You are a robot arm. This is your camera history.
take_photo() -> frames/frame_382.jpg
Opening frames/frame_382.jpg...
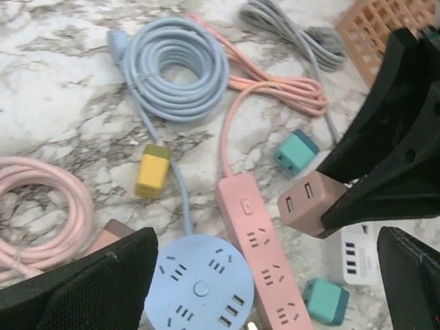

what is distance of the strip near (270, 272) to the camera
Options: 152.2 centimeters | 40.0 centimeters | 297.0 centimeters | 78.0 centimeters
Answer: 40.0 centimeters
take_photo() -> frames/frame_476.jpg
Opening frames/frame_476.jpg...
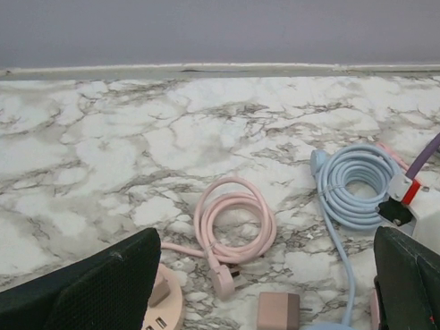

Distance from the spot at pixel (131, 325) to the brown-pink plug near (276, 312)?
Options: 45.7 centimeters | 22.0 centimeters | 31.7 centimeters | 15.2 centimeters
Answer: 31.7 centimeters
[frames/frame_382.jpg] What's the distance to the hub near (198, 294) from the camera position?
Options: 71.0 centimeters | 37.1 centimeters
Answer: 37.1 centimeters
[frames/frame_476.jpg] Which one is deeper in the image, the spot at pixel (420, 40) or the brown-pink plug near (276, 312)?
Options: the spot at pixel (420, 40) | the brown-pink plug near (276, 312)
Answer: the spot at pixel (420, 40)
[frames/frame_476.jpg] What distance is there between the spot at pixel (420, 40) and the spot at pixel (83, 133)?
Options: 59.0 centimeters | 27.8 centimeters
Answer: 59.0 centimeters
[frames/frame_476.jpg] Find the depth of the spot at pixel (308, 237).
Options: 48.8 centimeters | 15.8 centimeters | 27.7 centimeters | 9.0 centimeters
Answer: 48.8 centimeters
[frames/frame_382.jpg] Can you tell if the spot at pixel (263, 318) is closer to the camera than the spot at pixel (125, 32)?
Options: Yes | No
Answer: Yes
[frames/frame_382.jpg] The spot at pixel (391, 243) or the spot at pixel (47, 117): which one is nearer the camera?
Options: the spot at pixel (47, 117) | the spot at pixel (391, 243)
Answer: the spot at pixel (391, 243)
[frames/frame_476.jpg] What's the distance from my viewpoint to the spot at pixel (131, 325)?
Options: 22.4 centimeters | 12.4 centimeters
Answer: 12.4 centimeters
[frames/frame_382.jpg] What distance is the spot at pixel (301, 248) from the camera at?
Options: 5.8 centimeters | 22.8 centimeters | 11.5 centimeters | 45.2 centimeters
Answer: 45.2 centimeters
